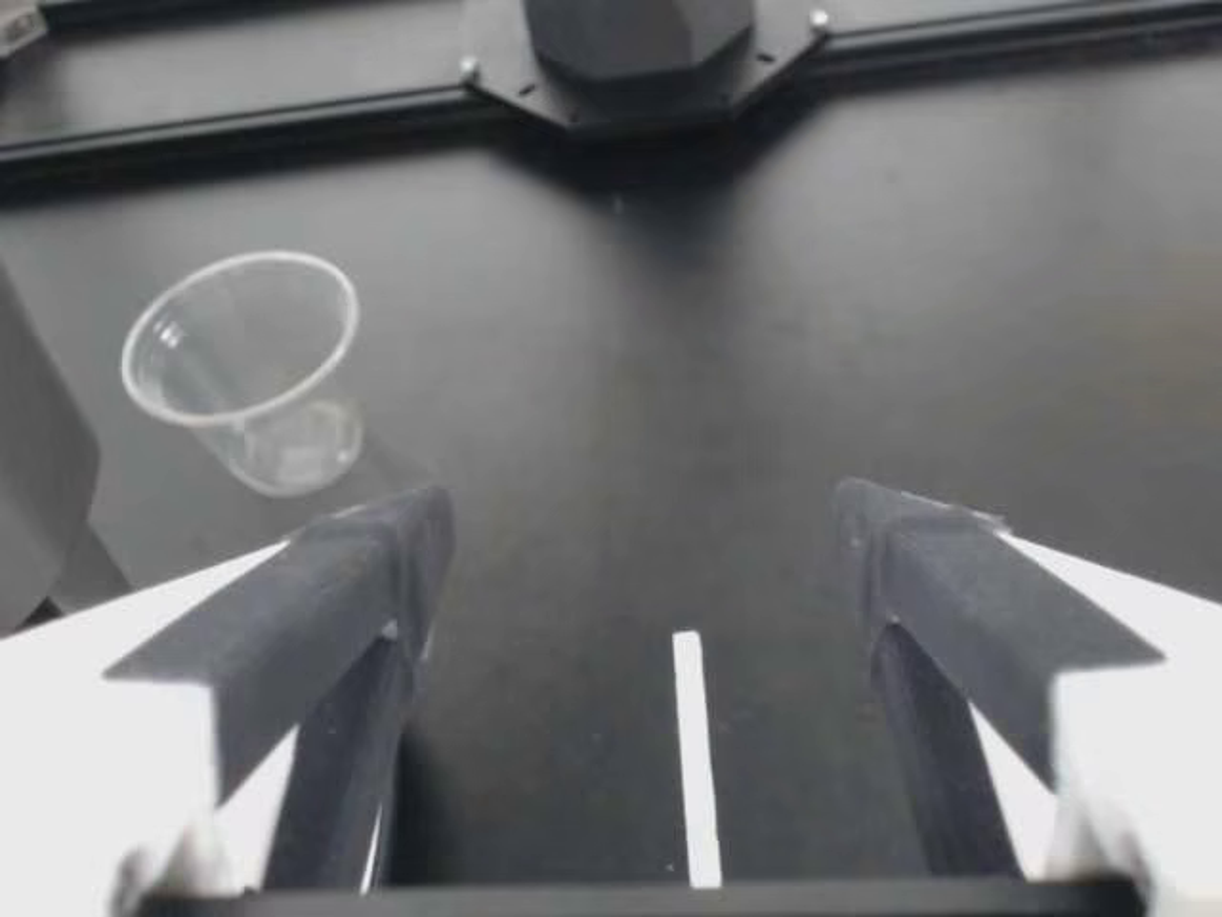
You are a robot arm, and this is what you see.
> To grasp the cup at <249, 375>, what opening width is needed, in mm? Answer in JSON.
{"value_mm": 80}
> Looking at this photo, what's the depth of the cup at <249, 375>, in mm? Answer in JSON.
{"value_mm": 538}
